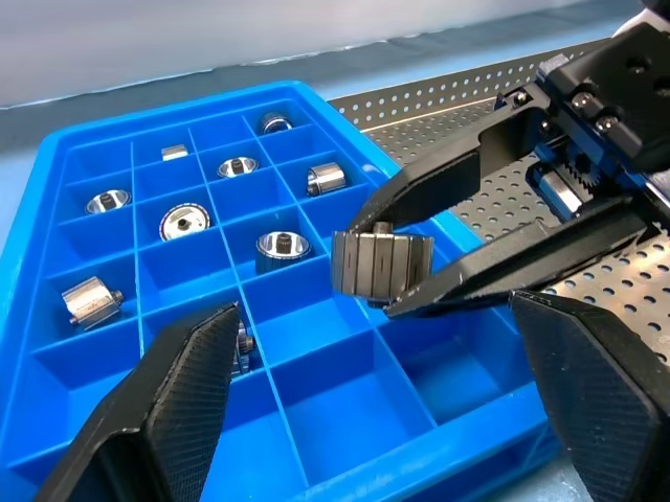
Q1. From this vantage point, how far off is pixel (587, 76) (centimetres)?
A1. 11.6 cm

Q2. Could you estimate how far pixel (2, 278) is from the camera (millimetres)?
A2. 204 mm

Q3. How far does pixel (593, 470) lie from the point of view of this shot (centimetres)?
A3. 7.2 cm

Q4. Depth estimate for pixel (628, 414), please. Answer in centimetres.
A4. 6.3 cm

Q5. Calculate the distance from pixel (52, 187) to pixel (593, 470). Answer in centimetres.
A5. 33.0 cm

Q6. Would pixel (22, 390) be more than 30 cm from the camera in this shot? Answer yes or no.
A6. no

